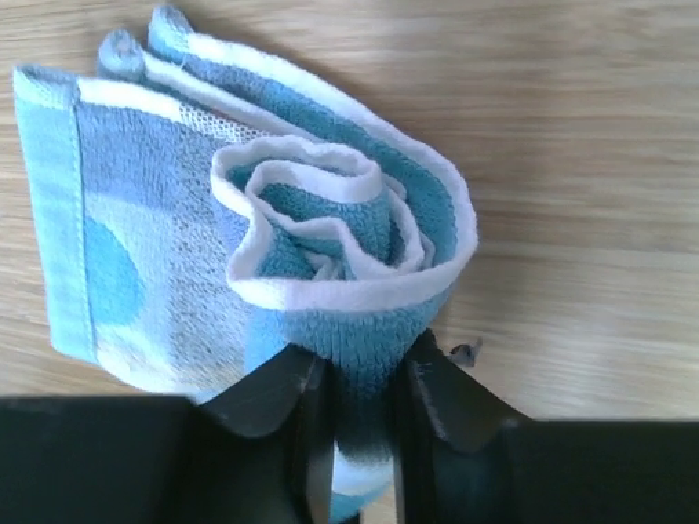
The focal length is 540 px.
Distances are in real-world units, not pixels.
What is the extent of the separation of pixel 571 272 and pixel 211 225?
10.2 cm

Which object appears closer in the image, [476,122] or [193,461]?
[193,461]

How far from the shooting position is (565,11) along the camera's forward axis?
0.105 meters

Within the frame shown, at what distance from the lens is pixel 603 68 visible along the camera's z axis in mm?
109

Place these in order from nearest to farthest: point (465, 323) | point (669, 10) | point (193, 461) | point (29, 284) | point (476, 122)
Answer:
point (193, 461), point (669, 10), point (476, 122), point (465, 323), point (29, 284)

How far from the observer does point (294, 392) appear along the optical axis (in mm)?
87

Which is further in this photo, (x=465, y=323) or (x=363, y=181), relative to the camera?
(x=465, y=323)

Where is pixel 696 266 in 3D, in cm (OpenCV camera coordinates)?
(8.4, 0.1, 12.6)

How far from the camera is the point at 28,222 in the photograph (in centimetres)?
23.1

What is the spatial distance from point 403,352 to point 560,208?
5.7cm

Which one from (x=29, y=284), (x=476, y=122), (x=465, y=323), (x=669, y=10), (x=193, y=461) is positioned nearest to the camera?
(x=193, y=461)

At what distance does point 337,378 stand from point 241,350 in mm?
77

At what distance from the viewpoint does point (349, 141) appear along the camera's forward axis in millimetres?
138

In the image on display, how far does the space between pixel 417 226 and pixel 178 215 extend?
75mm

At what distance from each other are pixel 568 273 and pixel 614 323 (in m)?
0.020

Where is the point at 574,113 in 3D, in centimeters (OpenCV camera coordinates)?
(5.0, -3.3, 11.7)

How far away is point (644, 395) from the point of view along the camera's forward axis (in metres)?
0.156

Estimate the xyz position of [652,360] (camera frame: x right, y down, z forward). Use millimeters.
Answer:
(85, 28, 147)

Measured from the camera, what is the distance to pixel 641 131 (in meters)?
0.113

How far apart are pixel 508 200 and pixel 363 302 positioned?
0.056 m

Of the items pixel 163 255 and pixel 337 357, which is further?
pixel 163 255

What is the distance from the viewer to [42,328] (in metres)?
0.288

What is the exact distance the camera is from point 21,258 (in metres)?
0.252
